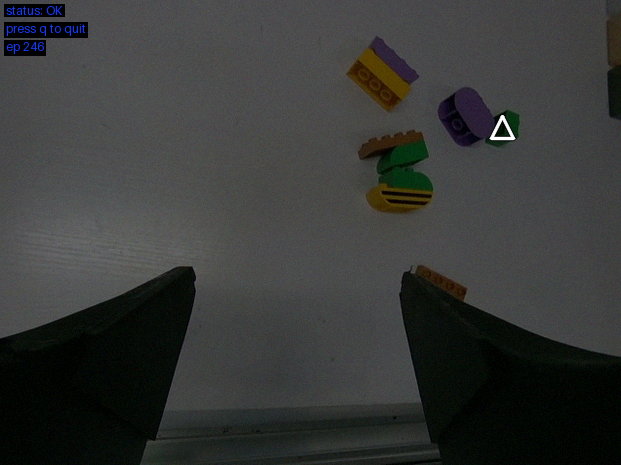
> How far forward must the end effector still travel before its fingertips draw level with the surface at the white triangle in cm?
Looks like 29.8 centimeters.
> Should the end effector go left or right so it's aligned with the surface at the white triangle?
From what I can see, right.
